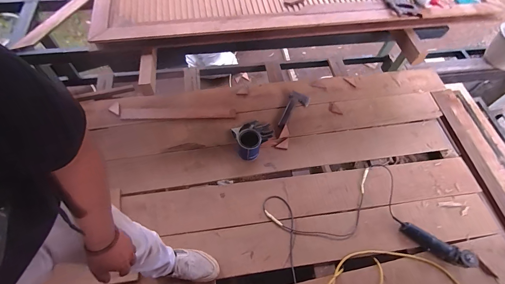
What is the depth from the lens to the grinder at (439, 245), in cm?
113.1
